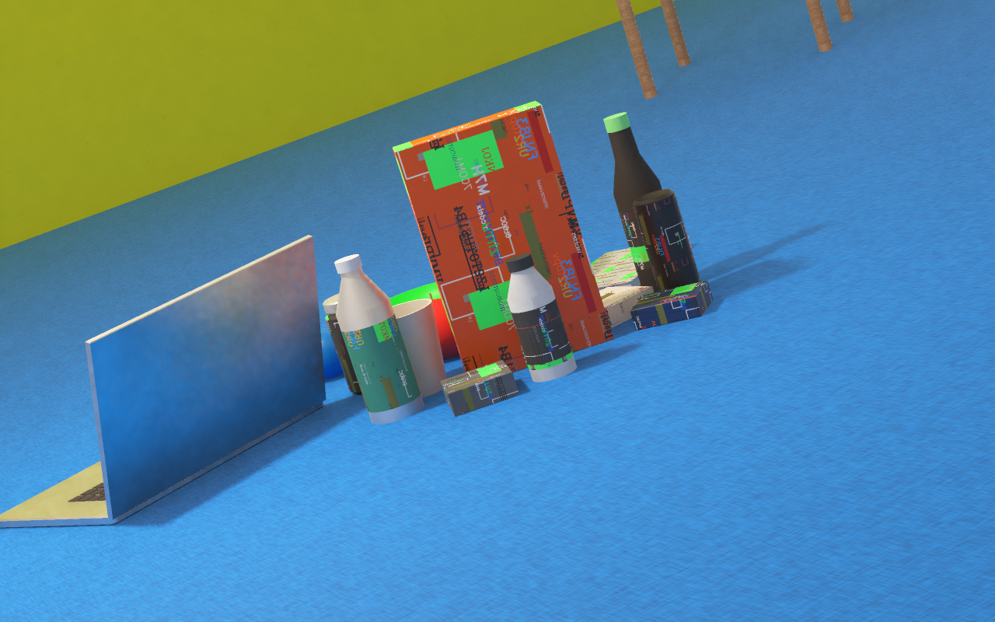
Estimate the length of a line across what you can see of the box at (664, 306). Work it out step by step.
Actual size ~ 9.8 cm
Opposite edges: (631, 314), (711, 296)
Size in pixels = sqrt((711 - 631)**2 + (314 - 296)**2) = 82 px
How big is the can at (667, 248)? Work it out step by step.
Actual size ~ 12.0 cm
Opposite edges: (651, 192), (679, 286)
Size in pixels = sqrt((679 - 651)**2 + (286 - 192)**2) = 98 px
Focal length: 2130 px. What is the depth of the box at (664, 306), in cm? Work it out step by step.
Depth = focal length * actual size / size in pixels = 2130 * 9.8 / 82 = 254.6 cm
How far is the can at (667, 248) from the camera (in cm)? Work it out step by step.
Depth = focal length * actual size / size in pixels = 2130 * 12.0 / 98 = 260.8 cm
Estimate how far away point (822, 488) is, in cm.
178.6
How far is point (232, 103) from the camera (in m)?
5.762
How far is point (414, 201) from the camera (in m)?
2.462
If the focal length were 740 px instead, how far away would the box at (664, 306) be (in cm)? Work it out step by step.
Depth = focal length * actual size / size in pixels = 740 * 9.8 / 82 = 88.4 cm
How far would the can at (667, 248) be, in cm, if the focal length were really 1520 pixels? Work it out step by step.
Depth = focal length * actual size / size in pixels = 1520 * 12.0 / 98 = 186.1 cm
